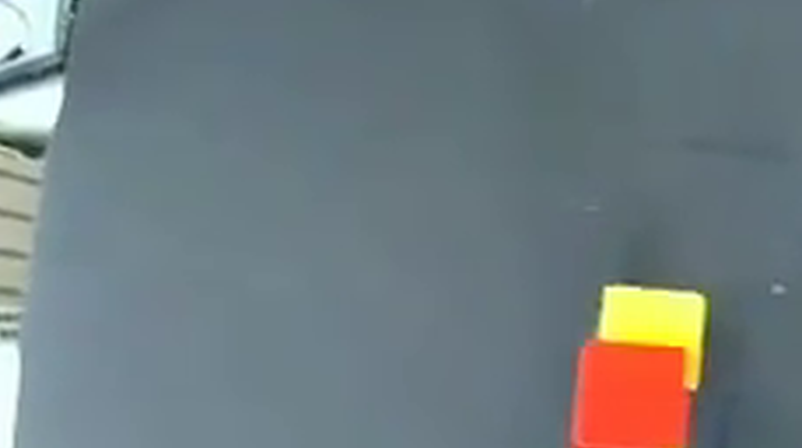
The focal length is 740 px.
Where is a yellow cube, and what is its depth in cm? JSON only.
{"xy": [635, 309], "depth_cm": 22.8}
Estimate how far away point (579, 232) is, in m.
0.322
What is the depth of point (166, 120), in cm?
36.8
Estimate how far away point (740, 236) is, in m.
0.309
